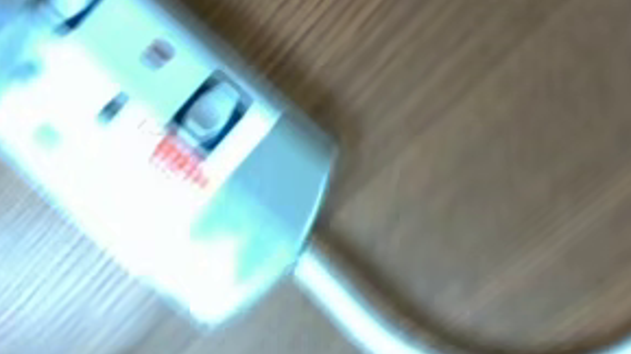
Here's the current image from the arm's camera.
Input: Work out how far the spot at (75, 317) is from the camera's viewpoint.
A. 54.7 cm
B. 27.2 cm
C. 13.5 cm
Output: B.
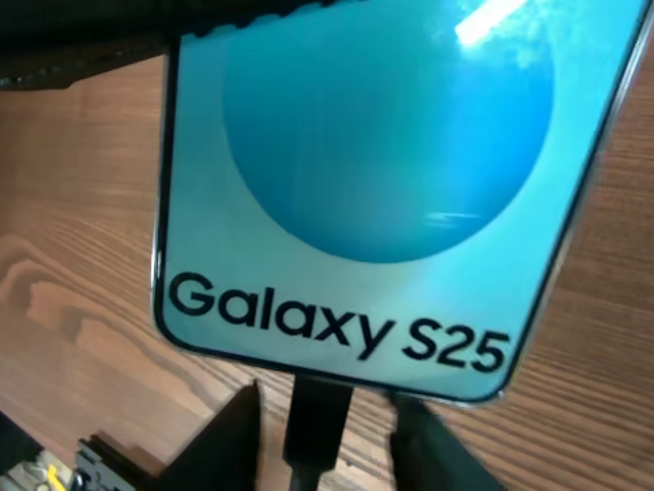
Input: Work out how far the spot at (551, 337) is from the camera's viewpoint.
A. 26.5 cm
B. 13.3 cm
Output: A.
